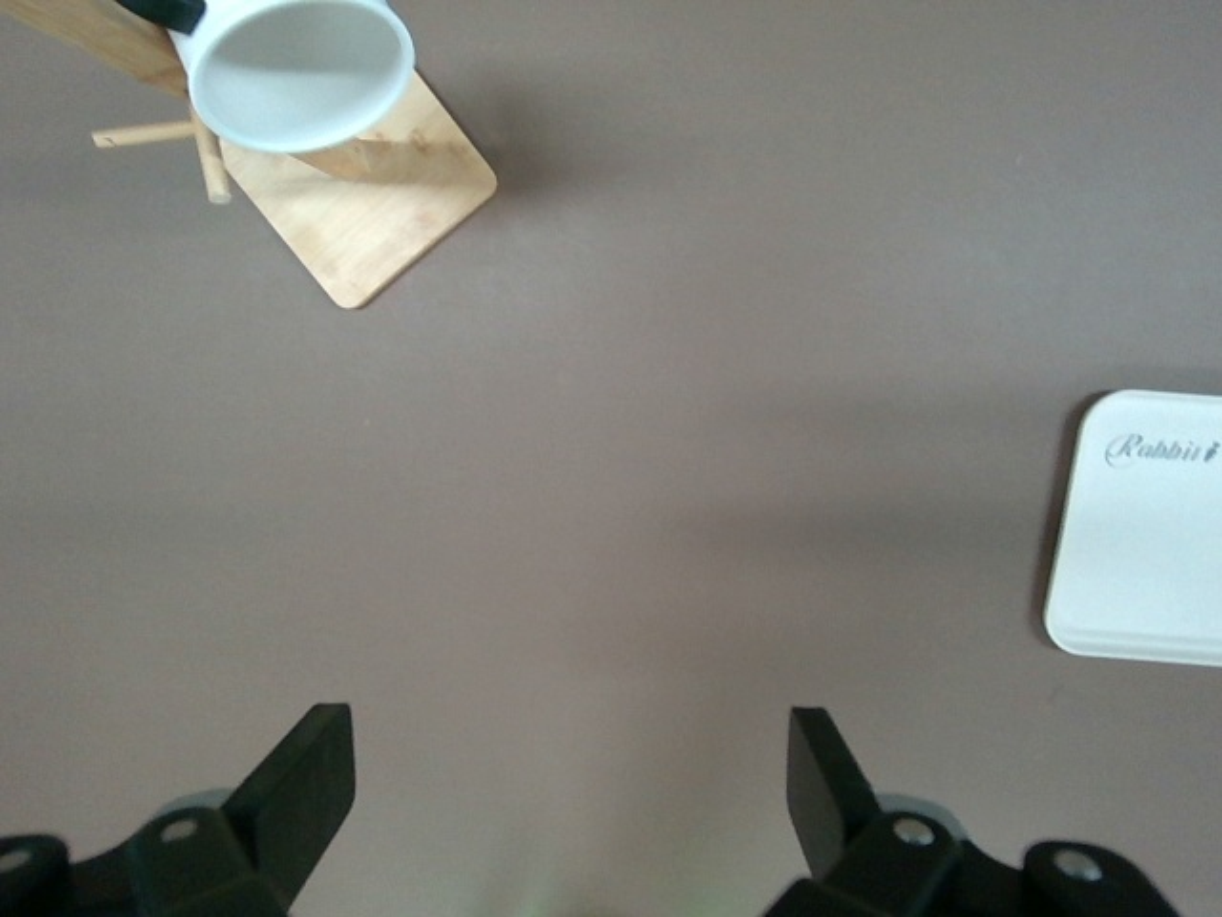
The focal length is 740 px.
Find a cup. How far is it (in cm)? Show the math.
Position in the image: (287, 75)
Edge pixels: (188, 76), (411, 76)
Size in pixels = 411 - 188 = 223 px
Actual size ~ 8.6 cm
Distance = focal length * actual size / size in pixels = 740 * 8.6 / 223 = 28.5 cm
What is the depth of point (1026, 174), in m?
0.554
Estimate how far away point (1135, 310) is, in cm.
56.9
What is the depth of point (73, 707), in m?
0.663
